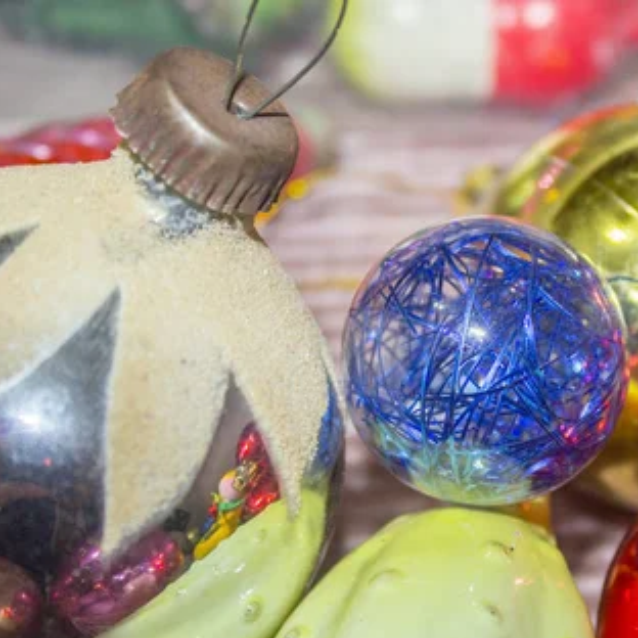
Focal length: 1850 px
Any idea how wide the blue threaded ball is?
29 millimetres
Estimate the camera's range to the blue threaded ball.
183 millimetres
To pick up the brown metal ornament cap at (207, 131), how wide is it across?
17 millimetres
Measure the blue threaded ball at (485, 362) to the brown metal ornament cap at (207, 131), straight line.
35 millimetres
